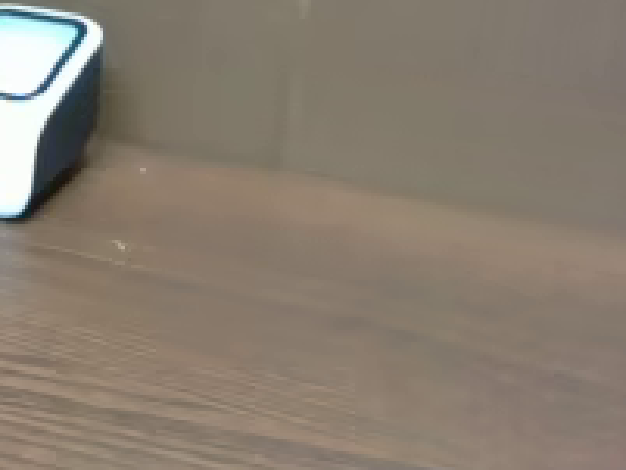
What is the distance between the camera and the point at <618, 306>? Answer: 0.555 meters
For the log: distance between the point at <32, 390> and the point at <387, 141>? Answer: 0.298 meters
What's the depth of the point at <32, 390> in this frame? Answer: 0.412 meters
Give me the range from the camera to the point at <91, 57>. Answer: 0.575 meters
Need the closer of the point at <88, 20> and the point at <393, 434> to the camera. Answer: The point at <393, 434>
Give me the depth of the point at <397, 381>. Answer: 0.465 meters
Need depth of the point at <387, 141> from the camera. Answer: 0.634 meters
